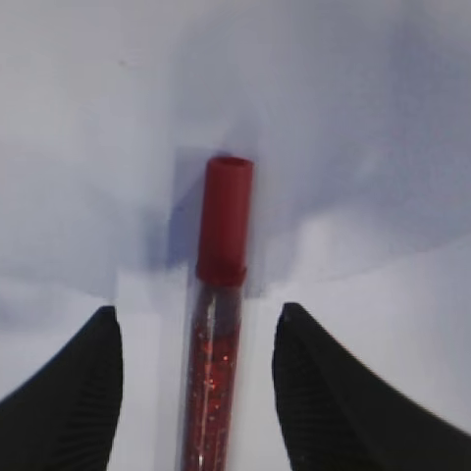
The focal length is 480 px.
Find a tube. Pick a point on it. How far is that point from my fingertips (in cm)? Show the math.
Where the fingertips would meet: at (194, 317), depth ≈ 12.1 cm
Tube: at (213, 382), depth ≈ 14.0 cm
Forward = object depth - fingertip depth = 14.0 - 12.1 = 1.9 cm
Right of the fingertips ≈ 0.5 cm
Down from the fingertips ≈ 2.3 cm
Total distance = √(forward² + right² + down²) = √(1.9² + 0.5² + 2.3²) = 3.0 cm
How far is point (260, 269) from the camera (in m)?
0.14
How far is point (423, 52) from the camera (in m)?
0.12
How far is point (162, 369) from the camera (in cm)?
15.4
